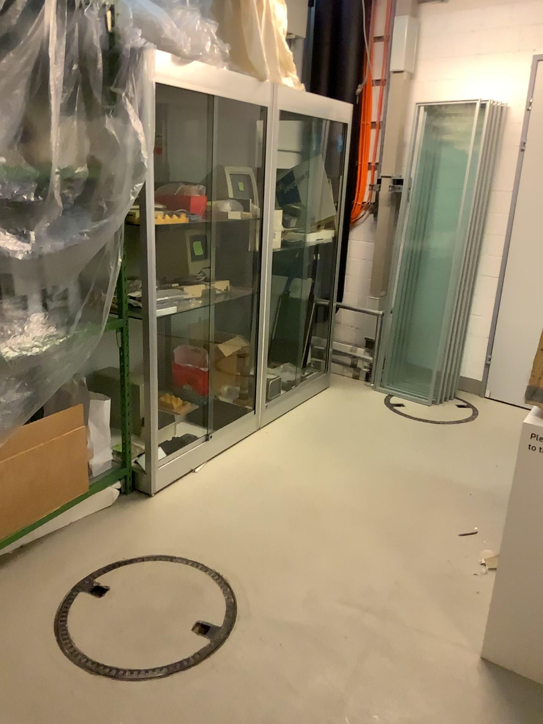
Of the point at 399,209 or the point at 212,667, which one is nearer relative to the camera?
the point at 212,667

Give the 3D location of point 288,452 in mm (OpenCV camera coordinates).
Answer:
(105, 572, 3494)

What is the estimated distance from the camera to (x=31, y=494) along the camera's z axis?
2.45 metres

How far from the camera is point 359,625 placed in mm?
2166

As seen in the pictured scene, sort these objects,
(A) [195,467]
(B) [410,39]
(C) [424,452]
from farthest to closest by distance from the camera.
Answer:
(B) [410,39] > (C) [424,452] > (A) [195,467]

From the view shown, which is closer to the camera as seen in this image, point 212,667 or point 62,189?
point 212,667

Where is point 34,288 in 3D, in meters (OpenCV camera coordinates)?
(-0.89, -0.25, 2.26)

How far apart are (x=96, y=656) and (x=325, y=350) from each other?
3.34 meters

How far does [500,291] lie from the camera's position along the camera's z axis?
4.33m

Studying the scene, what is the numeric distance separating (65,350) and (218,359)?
1511mm

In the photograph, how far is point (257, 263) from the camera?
3.71 meters

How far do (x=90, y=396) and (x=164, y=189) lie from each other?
107cm

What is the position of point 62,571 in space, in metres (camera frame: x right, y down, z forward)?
(-0.82, 0.86, 2.38)

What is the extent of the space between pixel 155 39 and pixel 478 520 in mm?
2607

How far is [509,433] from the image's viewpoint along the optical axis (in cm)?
390

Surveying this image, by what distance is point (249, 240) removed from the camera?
3662 mm

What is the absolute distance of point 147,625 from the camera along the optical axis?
6.97ft

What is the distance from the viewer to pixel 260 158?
3.59 m

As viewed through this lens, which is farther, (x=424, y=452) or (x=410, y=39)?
(x=410, y=39)

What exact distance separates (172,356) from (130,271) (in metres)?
1.03

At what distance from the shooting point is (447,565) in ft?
8.23

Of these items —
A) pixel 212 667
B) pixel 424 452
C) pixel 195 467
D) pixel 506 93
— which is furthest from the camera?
pixel 506 93

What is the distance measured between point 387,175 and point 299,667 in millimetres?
3859
